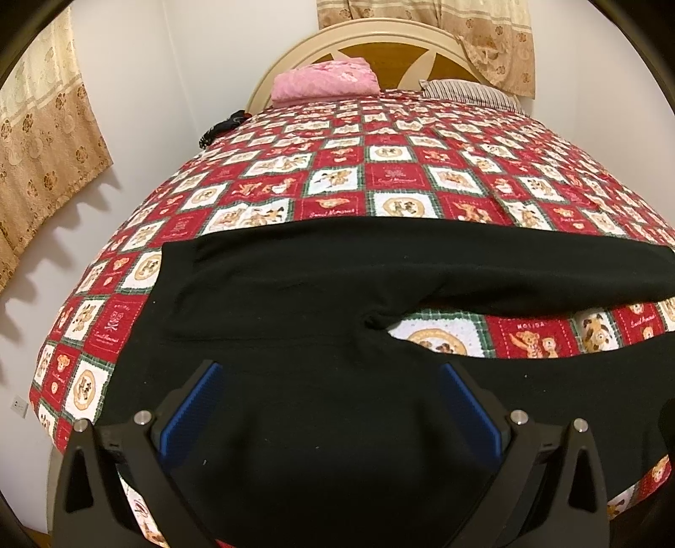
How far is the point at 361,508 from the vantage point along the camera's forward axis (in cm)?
9.9

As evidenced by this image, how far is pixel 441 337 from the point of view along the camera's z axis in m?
0.180

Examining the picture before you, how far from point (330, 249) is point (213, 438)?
0.633 ft

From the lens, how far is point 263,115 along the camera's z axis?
3.424 feet

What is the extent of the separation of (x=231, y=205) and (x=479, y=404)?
1.324 ft

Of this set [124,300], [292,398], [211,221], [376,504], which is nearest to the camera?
[376,504]

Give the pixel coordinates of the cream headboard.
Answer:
(358, 42)

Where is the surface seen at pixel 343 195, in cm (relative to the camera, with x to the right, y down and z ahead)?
(1.8, -12.3, 33.1)

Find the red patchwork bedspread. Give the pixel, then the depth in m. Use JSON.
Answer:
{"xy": [379, 168], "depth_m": 0.371}

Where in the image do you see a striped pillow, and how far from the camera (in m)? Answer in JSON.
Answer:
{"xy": [468, 90], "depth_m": 0.954}

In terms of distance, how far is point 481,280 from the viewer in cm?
17.5

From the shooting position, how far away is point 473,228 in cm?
24.1

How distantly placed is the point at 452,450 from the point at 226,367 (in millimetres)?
159

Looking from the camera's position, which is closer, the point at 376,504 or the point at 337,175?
the point at 376,504

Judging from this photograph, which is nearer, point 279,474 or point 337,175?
point 279,474

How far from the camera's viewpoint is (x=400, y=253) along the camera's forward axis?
0.233 m

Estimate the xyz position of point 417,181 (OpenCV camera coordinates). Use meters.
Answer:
(0.125, -0.152, 0.334)

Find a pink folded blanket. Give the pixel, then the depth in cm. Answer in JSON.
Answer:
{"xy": [325, 78], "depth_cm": 99.6}

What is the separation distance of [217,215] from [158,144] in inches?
60.67

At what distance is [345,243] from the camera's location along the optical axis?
0.252m

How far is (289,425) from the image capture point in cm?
13.8
